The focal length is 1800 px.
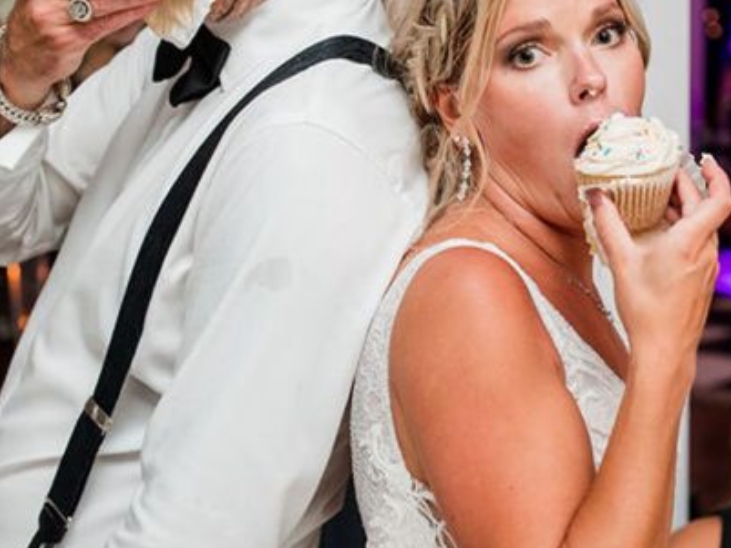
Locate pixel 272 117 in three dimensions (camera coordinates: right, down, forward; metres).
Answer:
(-0.09, -0.15, 1.76)

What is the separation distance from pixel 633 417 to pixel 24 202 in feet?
3.17

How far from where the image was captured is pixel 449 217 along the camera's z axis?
1.71 m

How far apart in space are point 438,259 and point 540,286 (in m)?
0.13

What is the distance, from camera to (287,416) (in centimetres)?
171

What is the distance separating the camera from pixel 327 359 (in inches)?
67.7

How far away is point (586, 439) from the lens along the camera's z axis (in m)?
1.53

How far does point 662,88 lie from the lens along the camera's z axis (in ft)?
8.15

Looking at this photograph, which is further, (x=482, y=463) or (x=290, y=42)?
(x=290, y=42)

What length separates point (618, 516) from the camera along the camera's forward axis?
145 centimetres

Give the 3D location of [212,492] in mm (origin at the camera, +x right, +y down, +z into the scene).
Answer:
(-141, 202, 1691)

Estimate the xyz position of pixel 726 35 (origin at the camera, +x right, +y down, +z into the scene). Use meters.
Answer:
(2.34, -1.55, 11.47)

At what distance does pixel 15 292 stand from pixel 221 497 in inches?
98.4

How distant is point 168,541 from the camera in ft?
5.54

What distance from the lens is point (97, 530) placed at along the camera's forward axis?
1.89m

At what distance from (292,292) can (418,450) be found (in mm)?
193

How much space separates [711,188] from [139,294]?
1.94ft

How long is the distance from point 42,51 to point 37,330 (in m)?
0.32

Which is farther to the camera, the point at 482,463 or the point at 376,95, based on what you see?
the point at 376,95

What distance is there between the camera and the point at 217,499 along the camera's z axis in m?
1.69
